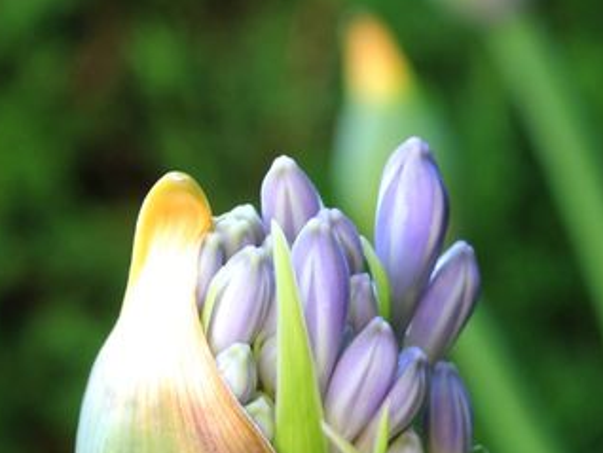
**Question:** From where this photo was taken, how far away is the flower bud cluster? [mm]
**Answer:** 318 millimeters

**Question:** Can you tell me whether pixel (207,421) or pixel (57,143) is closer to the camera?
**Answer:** pixel (207,421)

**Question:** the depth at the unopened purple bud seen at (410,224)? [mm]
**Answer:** 327 millimeters

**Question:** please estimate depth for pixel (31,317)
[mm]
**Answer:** 915 millimeters

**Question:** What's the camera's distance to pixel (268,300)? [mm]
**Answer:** 308 millimeters

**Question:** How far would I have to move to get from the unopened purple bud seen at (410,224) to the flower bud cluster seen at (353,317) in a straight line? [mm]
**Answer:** 15 millimeters

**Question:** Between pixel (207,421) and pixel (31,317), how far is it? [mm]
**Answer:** 619 millimeters

